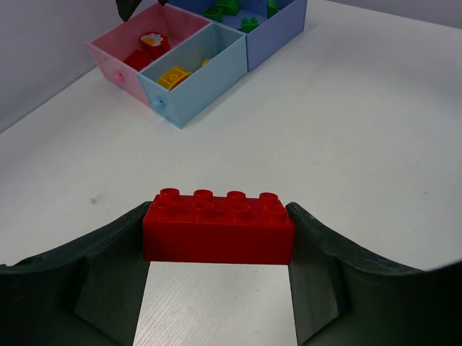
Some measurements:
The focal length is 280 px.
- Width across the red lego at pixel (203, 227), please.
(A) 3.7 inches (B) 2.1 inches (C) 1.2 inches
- (C) 1.2 inches
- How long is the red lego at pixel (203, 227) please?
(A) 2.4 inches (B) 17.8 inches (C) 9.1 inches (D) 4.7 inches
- (A) 2.4 inches
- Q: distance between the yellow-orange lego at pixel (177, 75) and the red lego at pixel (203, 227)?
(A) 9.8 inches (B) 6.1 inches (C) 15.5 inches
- (C) 15.5 inches
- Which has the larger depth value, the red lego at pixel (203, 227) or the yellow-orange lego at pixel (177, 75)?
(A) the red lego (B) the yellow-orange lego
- (B) the yellow-orange lego
